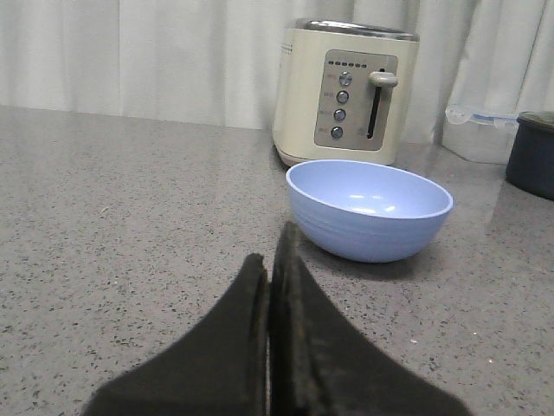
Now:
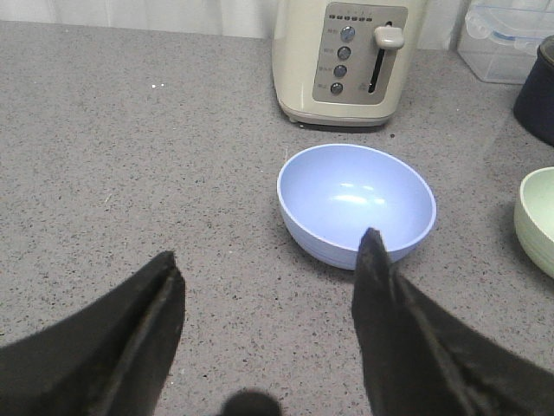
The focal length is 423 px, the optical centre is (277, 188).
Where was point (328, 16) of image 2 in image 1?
[327, 62]
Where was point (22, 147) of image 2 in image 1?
[20, 175]
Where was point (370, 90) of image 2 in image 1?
[368, 136]
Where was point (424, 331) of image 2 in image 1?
on the gripper
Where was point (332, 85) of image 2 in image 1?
[333, 129]
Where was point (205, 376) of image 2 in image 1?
hidden
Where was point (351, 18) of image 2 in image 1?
[348, 64]
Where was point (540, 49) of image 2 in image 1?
[520, 117]
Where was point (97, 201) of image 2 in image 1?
[92, 211]
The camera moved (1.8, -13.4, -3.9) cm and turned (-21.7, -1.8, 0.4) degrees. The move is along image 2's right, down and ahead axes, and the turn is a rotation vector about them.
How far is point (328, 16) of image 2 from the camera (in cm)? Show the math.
In image 1: (327, 62)
Lens distortion: small
Corrected for the turn = (327, 62) rotated by (21.7, 1.8, -0.4) degrees = (352, -148)
Disparity in y = -148 − 16 = -164 px
Pixels from centre = -148 − 188 = -336 px
Depth = (focal length × move down − pixels from centre × move ahead) ÷ disparity = (423 × (-13.4) − (-336) × (-3.9)) ÷ (-164) = (-5668.2 − 1310.4) ÷ (-164) = -6978.6 ÷ (-164) = 42.6 cm
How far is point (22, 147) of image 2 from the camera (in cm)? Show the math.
In image 1: (20, 175)
Lens distortion: small
Corrected for the turn = (20, 175) rotated by (21.7, 1.8, -0.4) degrees = (16, 8)
Disparity in y = 8 − 147 = -139 px
Pixels from centre = 8 − 188 = -180 px
Depth = (focal length × move down − pixels from centre × move ahead) ÷ disparity = (423 × (-13.4) − (-180) × (-3.9)) ÷ (-139) = (-5668.2 − 702) ÷ (-139) = -6370.2 ÷ (-139) = 45.8 cm
